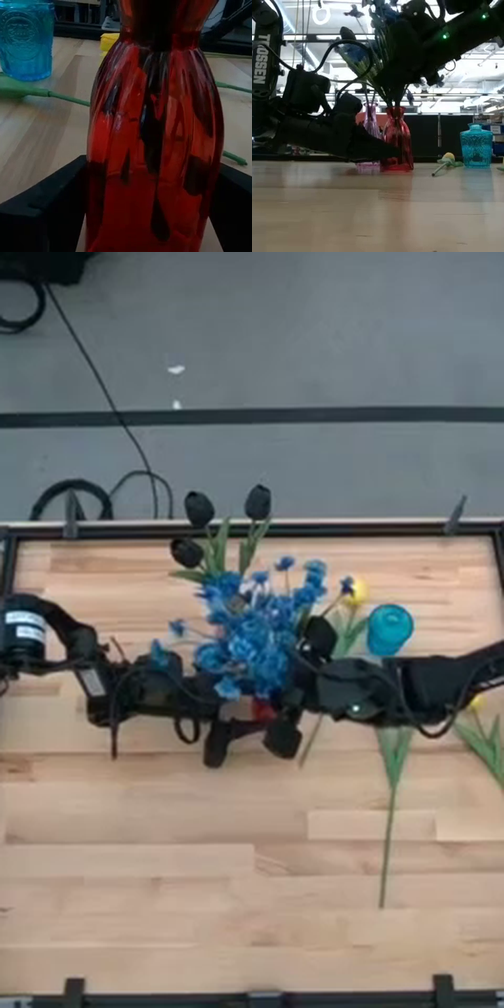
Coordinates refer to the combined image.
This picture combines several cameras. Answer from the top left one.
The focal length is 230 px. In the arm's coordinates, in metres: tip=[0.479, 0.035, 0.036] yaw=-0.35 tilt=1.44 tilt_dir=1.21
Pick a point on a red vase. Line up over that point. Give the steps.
Red vase: pixel (154, 119)
Going straight down, the gripper lands at: (140, 210)
Gap right in the image ≈ -0.005 m (as if seen from straight overhead; perspective puts the point's pixel right of the landing spot)
Gap up in the image ≈ -0.030 m (as if seen from straight overhead; perspective puts the point's pixel above the landing spot)
Image right, in the arm's axes = (cos(yaw), sin(yaw)) = (cos(-0.35), sin(-0.35)) = (0.939, -0.343)
Image up, in the arm's axes = (-sin(yaw), cos(yaw)) = (0.343, 0.939)
Move = gap right * image right + gap up * image up = -0.005 * (0.939, -0.343) + (-0.030) * (0.343, 0.939) = (-0.015, -0.026) m
Goal = tip + move = (0.479, 0.035) + (-0.015, -0.026) = (0.464, 0.009) m
Distance to move = sqrt((-0.015)^2 + (-0.026)^2) = 0.030 m
Lined up already (within 0.02 m)? 0.030 >= 0.02, so no
